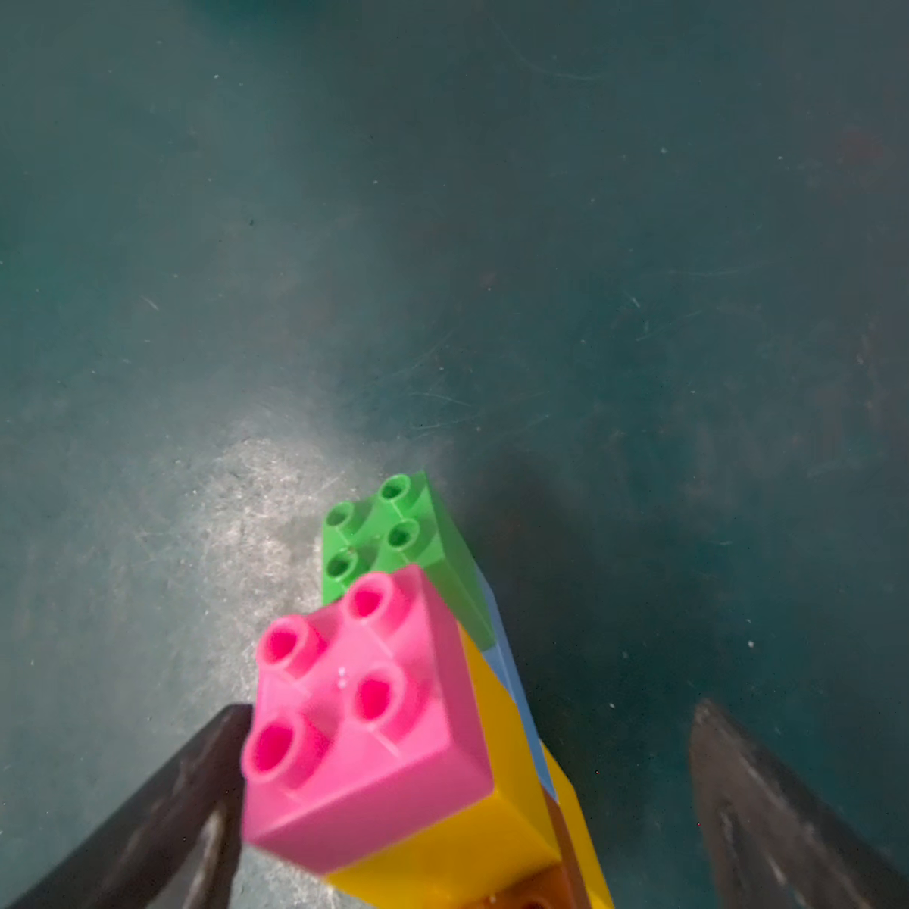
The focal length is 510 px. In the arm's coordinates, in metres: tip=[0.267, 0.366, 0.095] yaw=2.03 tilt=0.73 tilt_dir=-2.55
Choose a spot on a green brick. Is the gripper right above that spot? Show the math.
Green brick: pixel (383, 532)
Spot straight below the gripper: (487, 672)
Gap right in the picture ≈ -0.023 m
Gap up in the picture ≈ 0.038 m
Picture right, in the arm's axes = (cos(yaw), sin(yaw)) = (cos(2.03), sin(2.03)) = (-0.443, 0.896)
Picture up, in the arm's axes = (-sin(yaw), cos(yaw)) = (-0.896, -0.443)
Move = gap right * picture right + gap up * picture up = -0.023 * (-0.443, 0.896) + 0.038 * (-0.896, -0.443) = (-0.024, -0.037) m
Target = tip + move = (0.267, 0.366) + (-0.024, -0.037) = (0.243, 0.329) m
Length of the move = sqrt((-0.024)^2 + (-0.037)^2) = 0.044 m
Lined up (within 0.02 m)? 0.044 >= 0.02, so no
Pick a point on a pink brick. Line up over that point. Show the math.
Pink brick: pixel (363, 759)
Spot straight below the gripper: (487, 672)
Gap right in the picture ≈ -0.012 m
Gap up in the picture ≈ 0.003 m
Picture right, in the arm's axes = (cos(yaw), sin(yaw)) = (cos(2.03), sin(2.03)) = (-0.443, 0.896)
Picture up, in the arm's axes = (-sin(yaw), cos(yaw)) = (-0.896, -0.443)
Move = gap right * picture right + gap up * picture up = -0.012 * (-0.443, 0.896) + 0.003 * (-0.896, -0.443) = (0.003, -0.012) m
Target = tip + move = (0.267, 0.366) + (0.003, -0.012) = (0.270, 0.354) m
Length of the move = sqrt(0.003^2 + (-0.012)^2) = 0.012 m
Already lined up (within 0.02 m)? 0.012 < 0.02, so yes
